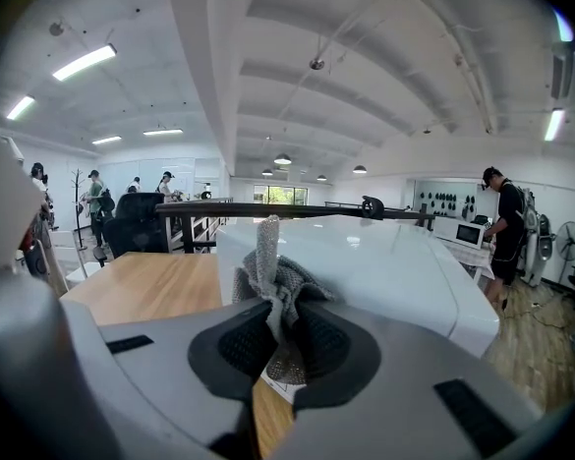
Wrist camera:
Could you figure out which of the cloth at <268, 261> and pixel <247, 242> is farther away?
pixel <247, 242>
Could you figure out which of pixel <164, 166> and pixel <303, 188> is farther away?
pixel <303, 188>
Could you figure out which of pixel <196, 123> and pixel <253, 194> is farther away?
pixel <253, 194>
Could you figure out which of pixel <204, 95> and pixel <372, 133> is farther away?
pixel <372, 133>
